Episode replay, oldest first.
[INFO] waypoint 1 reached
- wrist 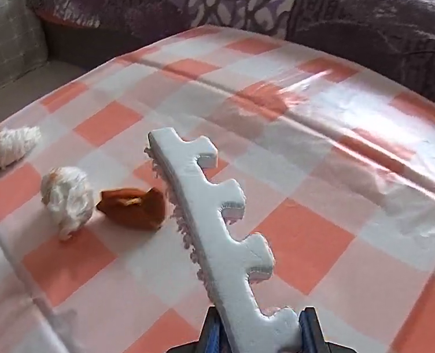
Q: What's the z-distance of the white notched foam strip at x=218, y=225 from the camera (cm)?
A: Around 12.3 centimetres.
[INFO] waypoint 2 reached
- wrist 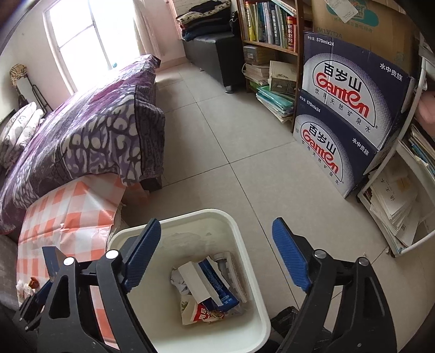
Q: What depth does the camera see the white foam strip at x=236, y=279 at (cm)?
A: Around 33.5 centimetres.
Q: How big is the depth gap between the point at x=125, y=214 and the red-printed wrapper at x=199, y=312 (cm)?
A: Around 28.3 centimetres.
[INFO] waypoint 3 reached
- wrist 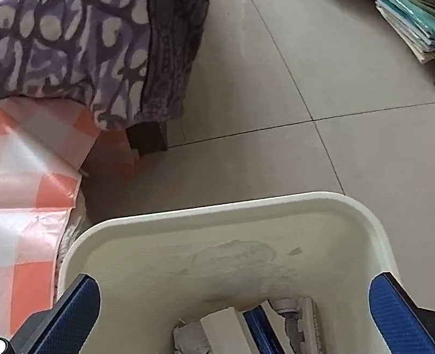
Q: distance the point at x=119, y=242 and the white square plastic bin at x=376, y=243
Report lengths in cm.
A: Around 17.8 centimetres.
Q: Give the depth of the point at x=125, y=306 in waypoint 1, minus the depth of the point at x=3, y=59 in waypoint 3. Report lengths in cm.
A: -15.5 centimetres.
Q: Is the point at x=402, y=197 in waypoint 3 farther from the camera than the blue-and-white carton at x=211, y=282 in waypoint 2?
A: Yes.
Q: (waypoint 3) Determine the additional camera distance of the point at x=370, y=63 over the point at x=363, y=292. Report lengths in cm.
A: Around 46.7 centimetres.
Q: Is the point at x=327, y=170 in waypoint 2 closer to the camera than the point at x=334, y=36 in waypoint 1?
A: No.
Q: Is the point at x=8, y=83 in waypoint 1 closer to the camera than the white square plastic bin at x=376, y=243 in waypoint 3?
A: No.
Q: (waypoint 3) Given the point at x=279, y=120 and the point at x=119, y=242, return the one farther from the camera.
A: The point at x=279, y=120.
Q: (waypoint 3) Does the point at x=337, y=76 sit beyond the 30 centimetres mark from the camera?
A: Yes.
